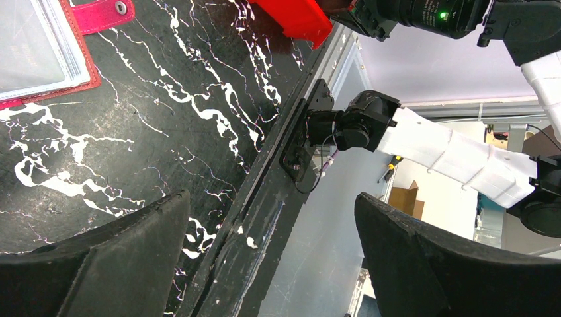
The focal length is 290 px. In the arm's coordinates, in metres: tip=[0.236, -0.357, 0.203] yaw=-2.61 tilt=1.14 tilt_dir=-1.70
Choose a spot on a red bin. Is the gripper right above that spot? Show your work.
Red bin: pixel (298, 14)
Where the gripper would land: (110, 170)
Gap right in the image ≈ 0.242 m
Gap up in the image ≈ 0.209 m
Image right, in the arm's axes = (cos(yaw), sin(yaw)) = (cos(-2.61), sin(-2.61)) = (-0.862, -0.507)
Image up, in the arm's axes = (-sin(yaw), cos(yaw)) = (0.507, -0.862)
Move = gap right * image right + gap up * image up = 0.242 * (-0.862, -0.507) + 0.209 * (0.507, -0.862) = (-0.103, -0.303) m
New position = tip + move = (0.236, -0.357) + (-0.103, -0.303) = (0.133, -0.660) m
Length of the move = sqrt((-0.103)^2 + (-0.303)^2) = 0.320 m
Lined up (within 0.02 m)? 0.320 >= 0.02, so no
